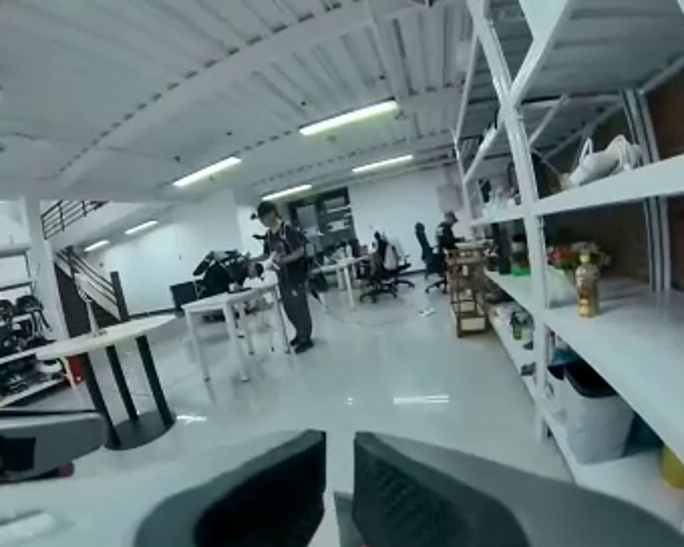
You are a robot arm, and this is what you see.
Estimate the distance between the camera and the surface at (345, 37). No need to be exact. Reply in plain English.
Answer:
The scene depth at the surface at (345, 37) is 2.4 metres.
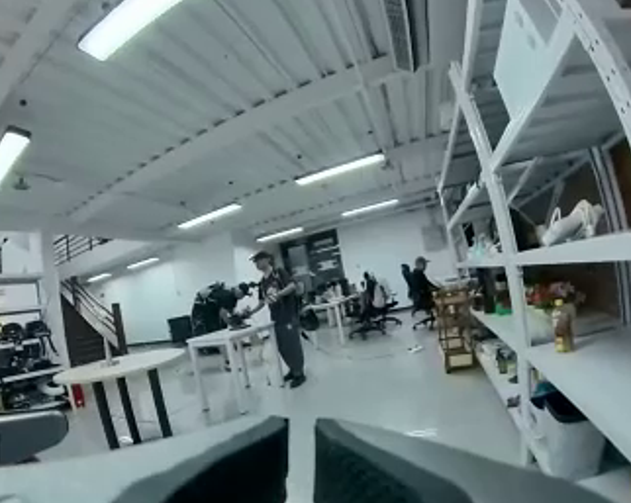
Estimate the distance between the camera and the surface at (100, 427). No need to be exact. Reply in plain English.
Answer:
The scene depth at the surface at (100, 427) is 2.3 metres.
